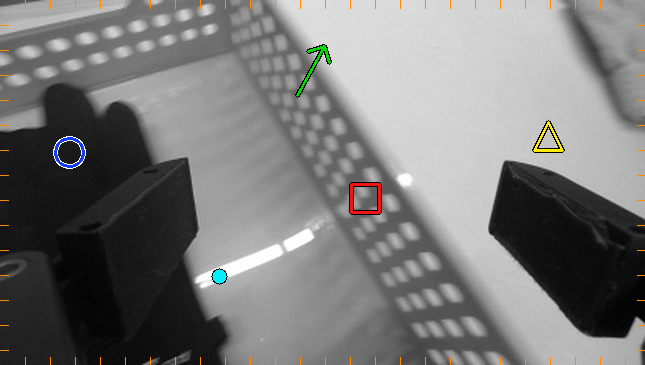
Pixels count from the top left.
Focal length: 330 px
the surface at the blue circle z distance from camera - 17.2 cm
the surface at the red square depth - 16.9 cm
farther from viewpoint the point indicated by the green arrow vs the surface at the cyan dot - The point indicated by the green arrow
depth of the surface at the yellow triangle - 27.9 cm
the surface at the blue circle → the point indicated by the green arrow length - 19.7 cm
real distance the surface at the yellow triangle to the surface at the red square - 20.8 cm
